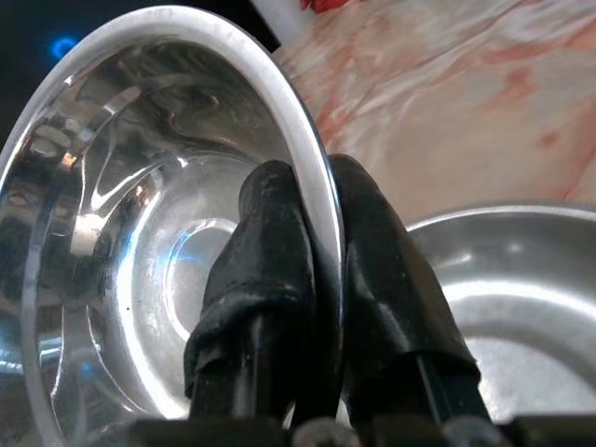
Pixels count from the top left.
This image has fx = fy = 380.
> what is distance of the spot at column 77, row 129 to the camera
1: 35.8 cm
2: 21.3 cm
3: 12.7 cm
3
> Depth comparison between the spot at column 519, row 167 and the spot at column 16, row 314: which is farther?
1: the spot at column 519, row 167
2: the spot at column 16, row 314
1
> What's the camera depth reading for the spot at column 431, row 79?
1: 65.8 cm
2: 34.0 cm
2
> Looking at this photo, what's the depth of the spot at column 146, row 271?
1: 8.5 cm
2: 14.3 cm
2
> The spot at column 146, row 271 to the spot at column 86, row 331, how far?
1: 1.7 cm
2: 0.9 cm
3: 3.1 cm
3
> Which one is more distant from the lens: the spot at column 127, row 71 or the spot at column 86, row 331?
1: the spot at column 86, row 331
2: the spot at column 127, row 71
1
